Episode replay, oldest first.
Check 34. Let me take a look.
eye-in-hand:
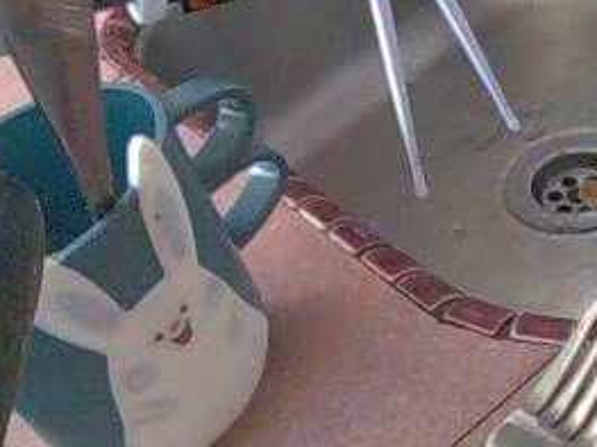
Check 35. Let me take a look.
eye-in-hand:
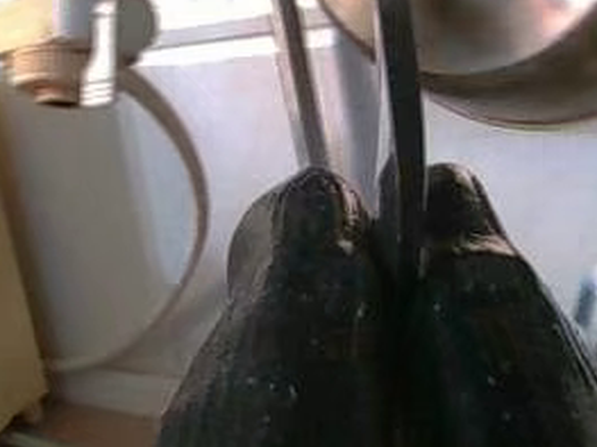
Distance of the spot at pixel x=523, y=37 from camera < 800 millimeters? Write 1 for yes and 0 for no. 1
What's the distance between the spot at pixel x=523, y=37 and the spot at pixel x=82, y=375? About 479 millimeters
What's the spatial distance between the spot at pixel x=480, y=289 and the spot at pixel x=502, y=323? About 4 millimeters
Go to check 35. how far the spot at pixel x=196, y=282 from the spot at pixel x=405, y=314 About 555 millimeters
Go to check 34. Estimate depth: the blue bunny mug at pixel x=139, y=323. About 234 millimeters
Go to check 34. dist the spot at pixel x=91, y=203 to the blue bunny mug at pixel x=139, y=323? About 38 millimeters
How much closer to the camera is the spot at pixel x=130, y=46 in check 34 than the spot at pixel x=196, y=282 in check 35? 108 millimeters
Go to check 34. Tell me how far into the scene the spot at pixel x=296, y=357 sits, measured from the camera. About 298 millimeters
